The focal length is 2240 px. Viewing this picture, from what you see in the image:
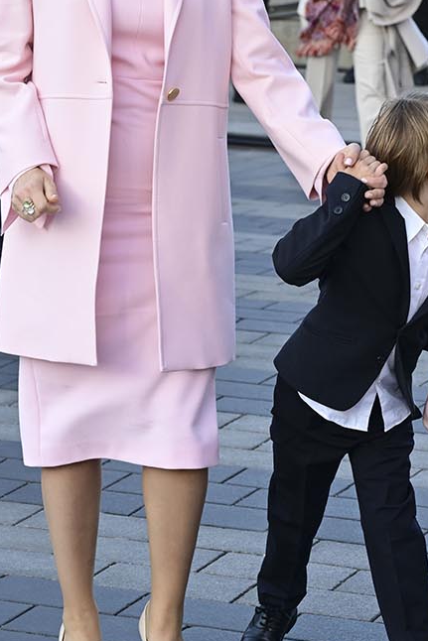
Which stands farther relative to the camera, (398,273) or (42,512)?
(42,512)

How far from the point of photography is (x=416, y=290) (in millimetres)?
3944

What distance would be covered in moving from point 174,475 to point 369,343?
416 mm

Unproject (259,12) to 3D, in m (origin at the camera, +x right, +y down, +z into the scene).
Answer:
(0.08, -0.56, 4.02)

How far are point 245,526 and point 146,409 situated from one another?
1.28m

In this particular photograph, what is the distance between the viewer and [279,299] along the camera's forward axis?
786 cm

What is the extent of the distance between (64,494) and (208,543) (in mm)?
1077

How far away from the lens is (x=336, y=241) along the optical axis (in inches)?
149

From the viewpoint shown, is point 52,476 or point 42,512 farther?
point 42,512

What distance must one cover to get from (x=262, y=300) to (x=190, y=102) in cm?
399

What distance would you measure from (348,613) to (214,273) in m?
0.97

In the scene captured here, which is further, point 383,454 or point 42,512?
point 42,512

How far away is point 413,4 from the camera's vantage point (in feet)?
33.4

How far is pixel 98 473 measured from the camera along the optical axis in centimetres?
404

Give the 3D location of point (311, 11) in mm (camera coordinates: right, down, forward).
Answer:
(444, -1411, 10180)

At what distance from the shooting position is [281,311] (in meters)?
7.65

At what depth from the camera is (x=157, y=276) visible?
3.87m

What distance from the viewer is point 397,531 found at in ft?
13.1

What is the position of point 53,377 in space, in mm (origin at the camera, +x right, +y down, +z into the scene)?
(-283, 101, 3945)

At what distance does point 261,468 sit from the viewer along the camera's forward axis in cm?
567

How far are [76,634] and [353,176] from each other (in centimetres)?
96
